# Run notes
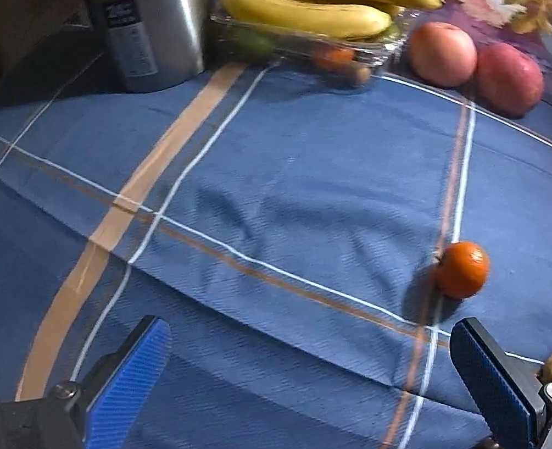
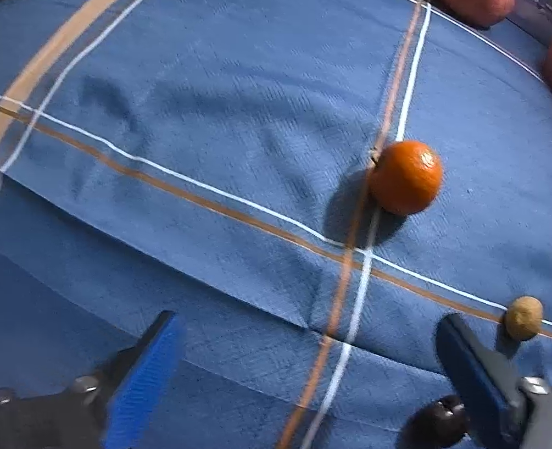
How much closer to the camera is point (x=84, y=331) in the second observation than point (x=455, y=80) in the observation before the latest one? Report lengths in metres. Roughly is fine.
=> 0.15 meters.
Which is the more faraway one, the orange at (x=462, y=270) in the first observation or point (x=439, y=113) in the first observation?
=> Point (x=439, y=113) in the first observation.
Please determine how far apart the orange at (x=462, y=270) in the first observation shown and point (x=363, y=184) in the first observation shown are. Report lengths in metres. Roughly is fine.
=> Roughly 0.10 meters.
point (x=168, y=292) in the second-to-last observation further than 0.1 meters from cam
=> Yes.
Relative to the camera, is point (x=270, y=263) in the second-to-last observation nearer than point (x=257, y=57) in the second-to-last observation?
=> Yes.
